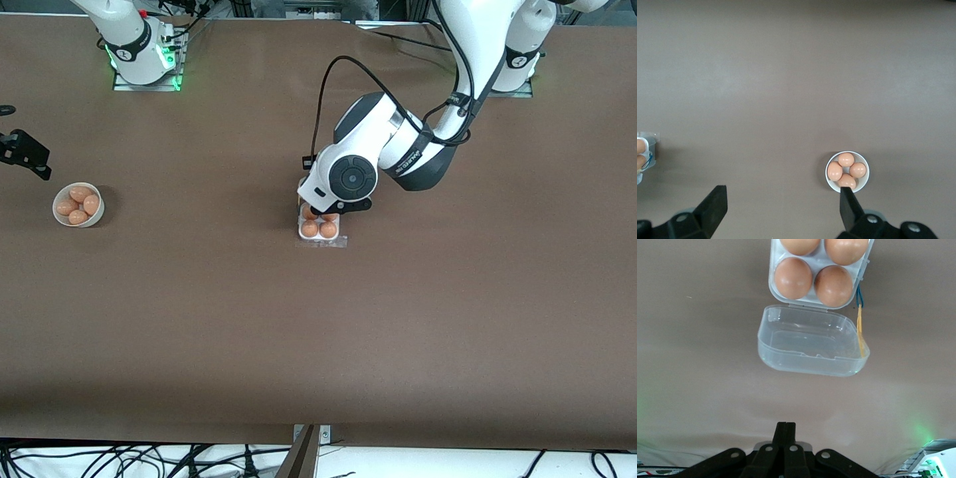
Q1. How far is it from point 861,464 over to the egg near 793,277? (Unit: mm) Roughly is fine.
A1. 647

Q2. Work out how far the egg near 793,277 is from the camera's viewpoint. (Unit: mm) Roughly is fine.
A2. 200

Q3. Report the point-to-point distance between point 813,409 and point 783,311. (Unit: mm) Roughly is fine.
A3. 263

